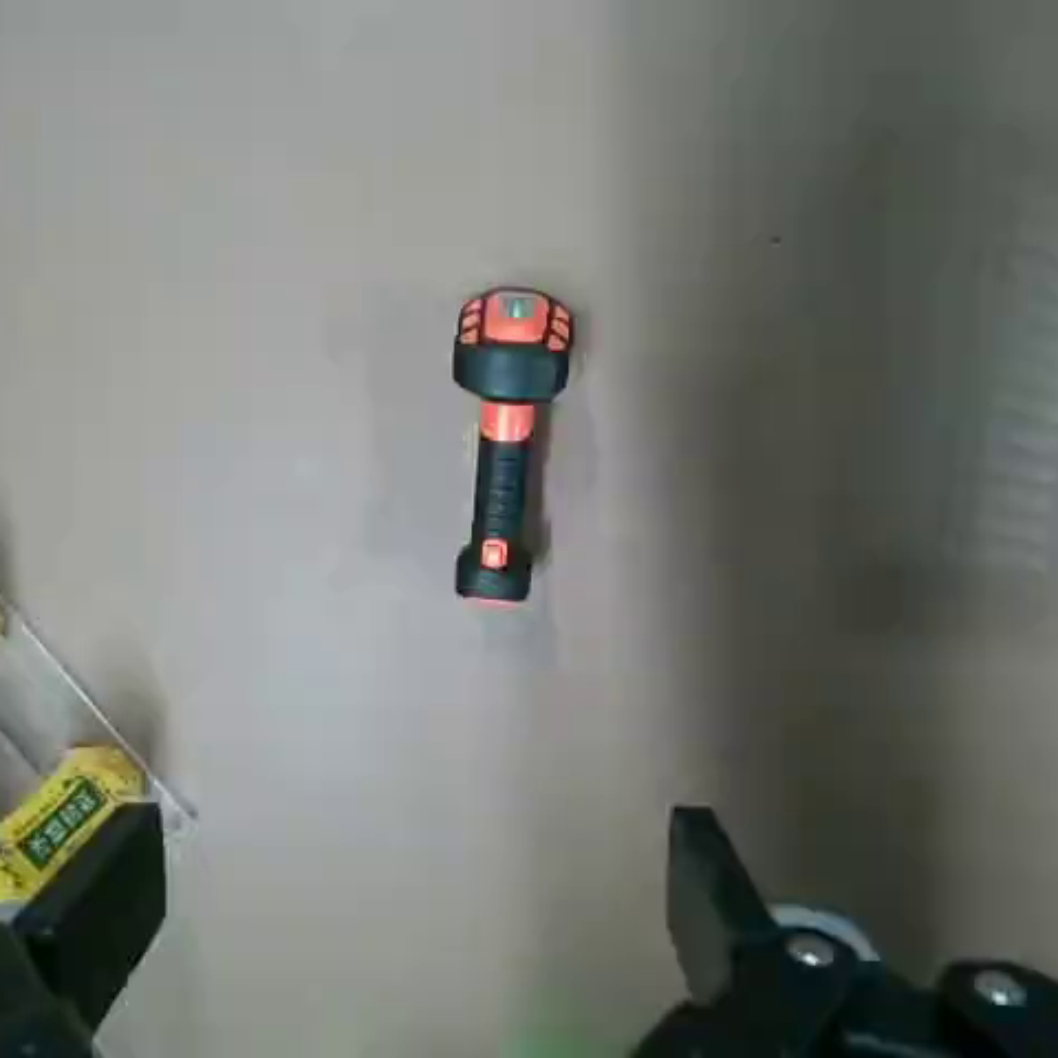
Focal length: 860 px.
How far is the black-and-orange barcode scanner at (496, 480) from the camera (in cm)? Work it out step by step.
Real size ≈ 19.1 cm
Edges: (484, 598), (518, 289)
Size in the image = sqrt((518 - 484)^2 + (598 - 289)^2) = 311 px
Distance = focal length * real size / size in the image = 860 * 19.1 / 311 = 52.8 cm
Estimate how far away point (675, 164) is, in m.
0.547
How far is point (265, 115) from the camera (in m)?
0.554
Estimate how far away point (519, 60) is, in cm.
54.0
